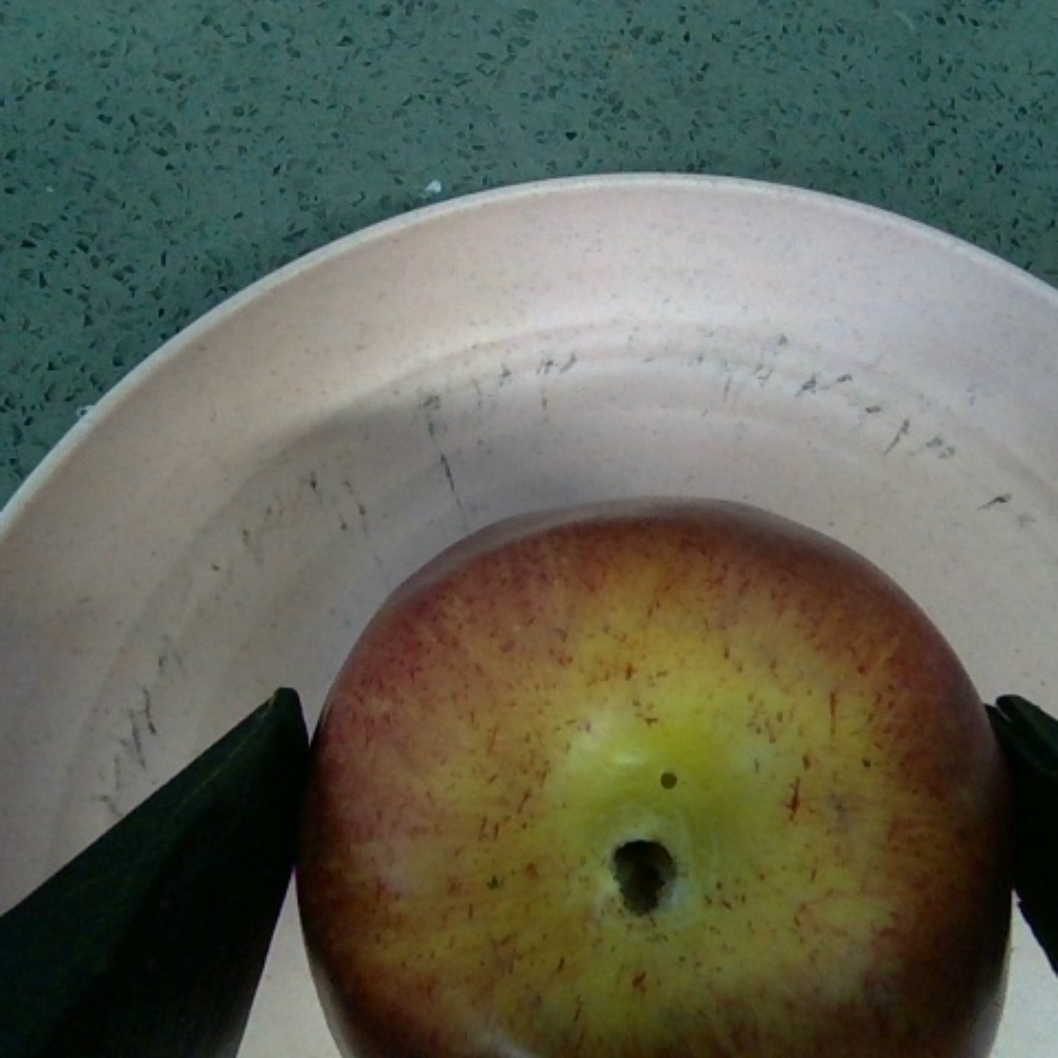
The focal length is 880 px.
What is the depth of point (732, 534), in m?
0.082
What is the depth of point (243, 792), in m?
0.082
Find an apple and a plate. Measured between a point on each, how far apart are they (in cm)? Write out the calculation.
Apple: at (660, 792), depth ~ 7.2 cm
Plate: at (494, 353), depth ~ 15.0 cm
Offset in the image plane ~ 5.6 cm
Depth offset = 15.0 - 7.2 = 7.8 cm
Distance = sqrt(offset in the image plane**2 + depth offset**2) = sqrt(5.6**2 + 7.8**2) = 9.6 cm
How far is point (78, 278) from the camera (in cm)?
15.5
